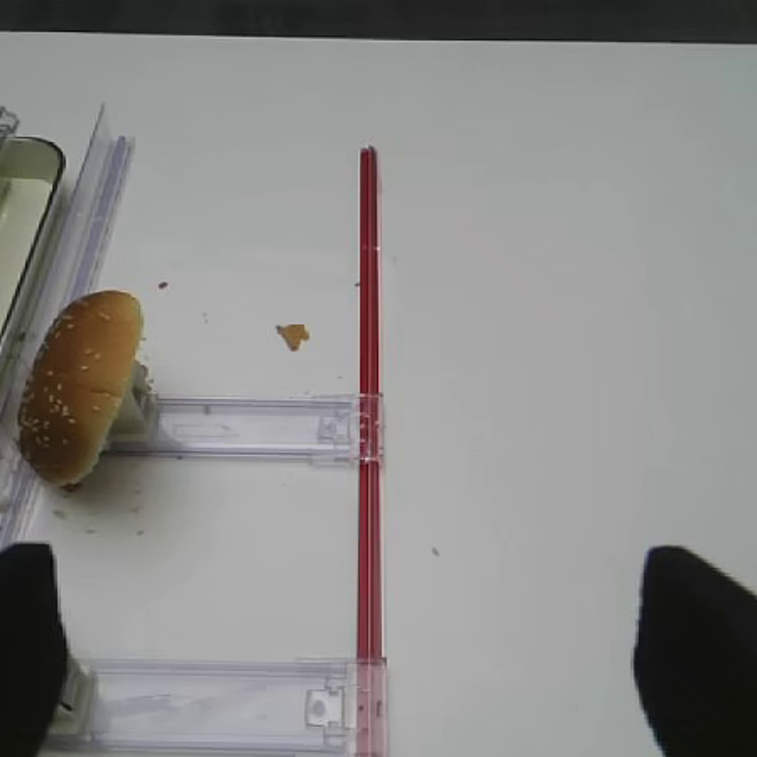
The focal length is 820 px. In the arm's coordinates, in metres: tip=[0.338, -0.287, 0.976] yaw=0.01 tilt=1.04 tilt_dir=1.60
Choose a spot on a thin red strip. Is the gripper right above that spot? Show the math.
Thin red strip: pixel (369, 440)
Going straight down, the gripper lands: below the picture
Gap right in the picture ≈ 0.002 m
Gap up in the picture ≈ 0.179 m
Picture right, in the arm's axes = (cos(yaw), sin(yaw)) = (cos(0.01), sin(0.01)) = (1.000, 0.010)
Picture up, in the arm's axes = (-sin(yaw), cos(yaw)) = (-0.010, 1.000)
Move = gap right × picture right + gap up × picture up = 0.002 × (1.000, 0.010) + 0.179 × (-0.010, 1.000) = (0.000, 0.179) m
New position = tip + move = (0.338, -0.287) + (0.000, 0.179) = (0.338, -0.108) m
Distance to move = √(0.000² + 0.179²) = 0.179 m
Lined up (within 0.02 m)? 0.179 ≥ 0.02, so no
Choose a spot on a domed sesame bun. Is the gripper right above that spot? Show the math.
Domed sesame bun: pixel (81, 409)
Going straight down, the gripper lands: below the picture
Gap right in the picture ≈ -0.112 m
Gap up in the picture ≈ 0.145 m
Picture right, in the arm's axes = (cos(yaw), sin(yaw)) = (cos(0.01), sin(0.01)) = (1.000, 0.010)
Picture up, in the arm's axes = (-sin(yaw), cos(yaw)) = (-0.010, 1.000)
Move = gap right × picture right + gap up × picture up = -0.112 × (1.000, 0.010) + 0.145 × (-0.010, 1.000) = (-0.113, 0.144) m
New position = tip + move = (0.338, -0.287) + (-0.113, 0.144) = (0.225, -0.143) m
Distance to move = √((-0.113)² + 0.144²) = 0.183 m
Lined up (within 0.02 m)? 0.183 ≥ 0.02, so no
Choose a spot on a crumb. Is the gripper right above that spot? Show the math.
Crumb: pixel (291, 335)
Going straight down, the gripper lands: below the picture
Gap right in the picture ≈ -0.040 m
Gap up in the picture ≈ 0.248 m
Picture right, in the arm's axes = (cos(yaw), sin(yaw)) = (cos(0.01), sin(0.01)) = (1.000, 0.010)
Picture up, in the arm's axes = (-sin(yaw), cos(yaw)) = (-0.010, 1.000)
Move = gap right × picture right + gap up × picture up = -0.040 × (1.000, 0.010) + 0.248 × (-0.010, 1.000) = (-0.042, 0.248) m
New position = tip + move = (0.338, -0.287) + (-0.042, 0.248) = (0.296, -0.039) m
Distance to move = √((-0.042)² + 0.248²) = 0.252 m
Lined up (within 0.02 m)? 0.252 ≥ 0.02, so no
